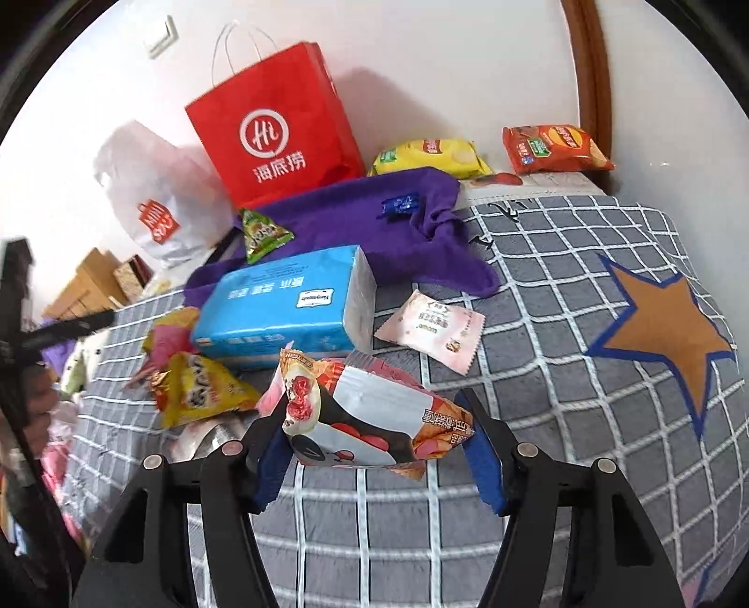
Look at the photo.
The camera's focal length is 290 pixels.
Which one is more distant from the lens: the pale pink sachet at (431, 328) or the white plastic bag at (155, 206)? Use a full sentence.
Of the two, the pale pink sachet at (431, 328) and the white plastic bag at (155, 206), the farther is the white plastic bag.
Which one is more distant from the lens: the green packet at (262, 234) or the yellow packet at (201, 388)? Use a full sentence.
Of the two, the green packet at (262, 234) and the yellow packet at (201, 388), the farther is the green packet.
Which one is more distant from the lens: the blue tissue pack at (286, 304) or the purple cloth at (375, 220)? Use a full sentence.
Of the two, the blue tissue pack at (286, 304) and the purple cloth at (375, 220), the farther is the purple cloth.
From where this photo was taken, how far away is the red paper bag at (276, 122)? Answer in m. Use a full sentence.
From the lens, the red paper bag at (276, 122) is about 0.335 m away.
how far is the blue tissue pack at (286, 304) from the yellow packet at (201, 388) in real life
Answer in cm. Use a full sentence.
The 3D distance between the yellow packet at (201, 388) and the blue tissue pack at (286, 304) comes to 9.3 cm.
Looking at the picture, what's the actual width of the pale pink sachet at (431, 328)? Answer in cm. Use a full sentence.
A gripper closing on the pale pink sachet at (431, 328) needs an opening of about 4.0 cm.
